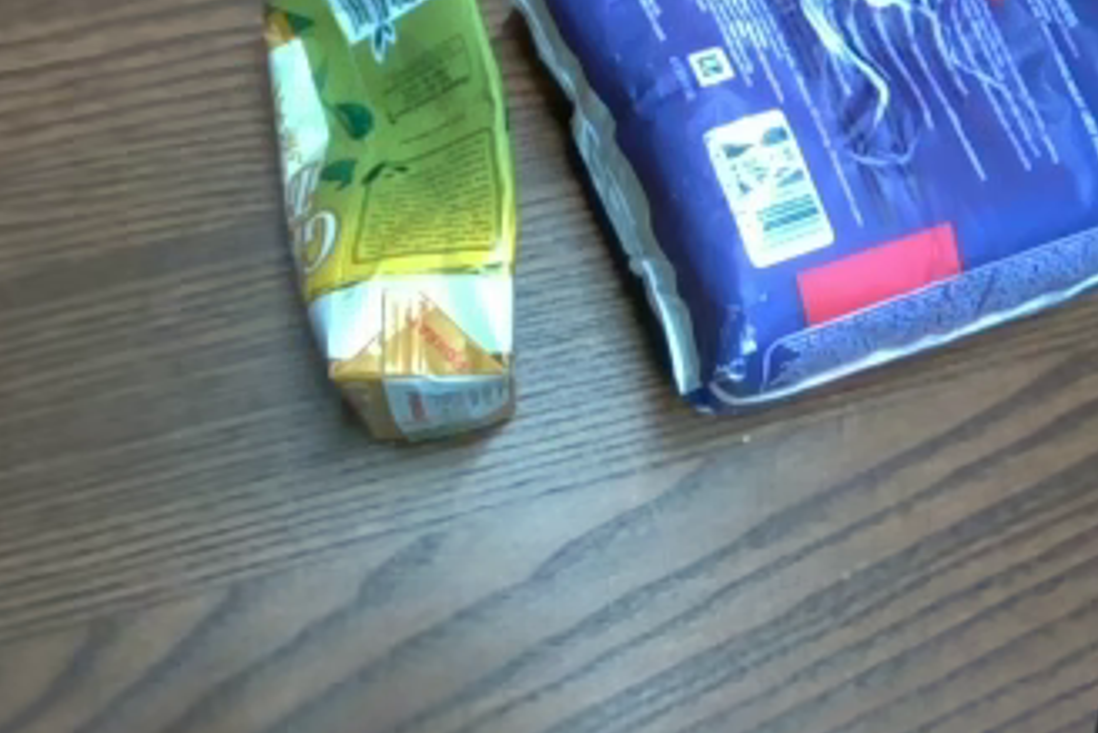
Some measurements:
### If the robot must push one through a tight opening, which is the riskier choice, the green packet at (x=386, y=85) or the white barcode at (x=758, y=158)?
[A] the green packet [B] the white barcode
A

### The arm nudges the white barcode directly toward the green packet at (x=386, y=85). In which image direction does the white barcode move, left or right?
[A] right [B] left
B

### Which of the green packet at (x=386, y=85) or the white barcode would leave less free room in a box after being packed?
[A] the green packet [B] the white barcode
A

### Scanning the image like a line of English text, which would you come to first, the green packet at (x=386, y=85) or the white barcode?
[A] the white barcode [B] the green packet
B

